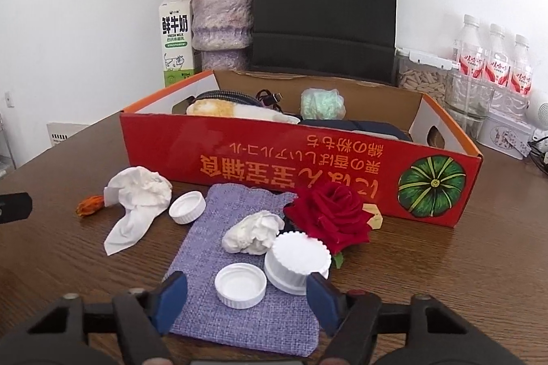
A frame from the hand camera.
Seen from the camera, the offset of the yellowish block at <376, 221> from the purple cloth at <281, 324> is 0.082 m to the right, 0.052 m up and 0.065 m forward.
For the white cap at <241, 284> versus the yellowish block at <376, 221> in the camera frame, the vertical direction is down.
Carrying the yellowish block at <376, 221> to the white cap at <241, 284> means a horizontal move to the left in the frame.
